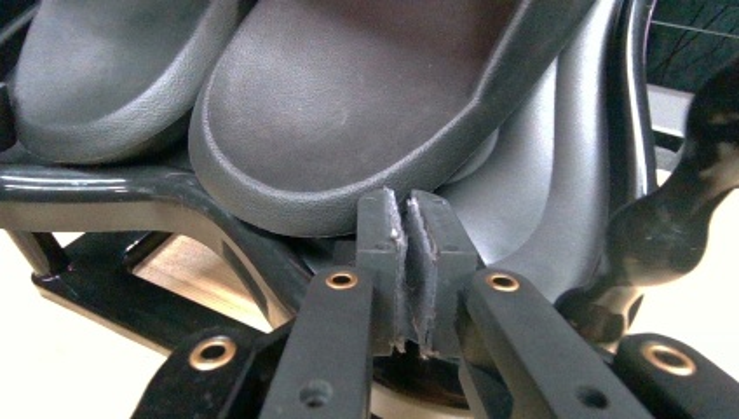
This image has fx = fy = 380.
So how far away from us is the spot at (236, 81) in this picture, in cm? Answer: 14.4 centimeters
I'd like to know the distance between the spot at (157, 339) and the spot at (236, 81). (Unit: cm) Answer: 14.0 centimeters
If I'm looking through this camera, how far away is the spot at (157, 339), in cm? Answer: 19.5 centimeters
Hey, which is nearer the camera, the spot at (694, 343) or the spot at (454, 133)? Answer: the spot at (454, 133)
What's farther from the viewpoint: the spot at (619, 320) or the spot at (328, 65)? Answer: the spot at (328, 65)
